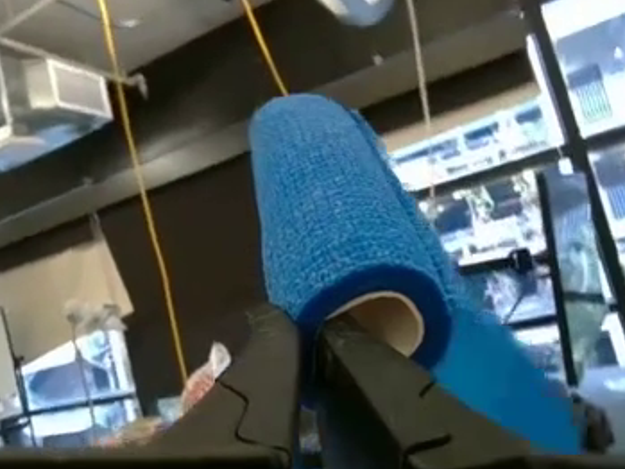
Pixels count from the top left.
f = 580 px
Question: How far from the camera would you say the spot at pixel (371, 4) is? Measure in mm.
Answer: 2281 millimetres

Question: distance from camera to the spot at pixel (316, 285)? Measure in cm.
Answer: 10.3 centimetres

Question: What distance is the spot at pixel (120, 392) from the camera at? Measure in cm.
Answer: 409.5 centimetres

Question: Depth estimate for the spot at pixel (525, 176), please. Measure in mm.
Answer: 3270 millimetres

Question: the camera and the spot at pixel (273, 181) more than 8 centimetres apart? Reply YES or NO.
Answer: YES

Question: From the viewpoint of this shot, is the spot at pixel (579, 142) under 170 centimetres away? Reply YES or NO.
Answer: NO

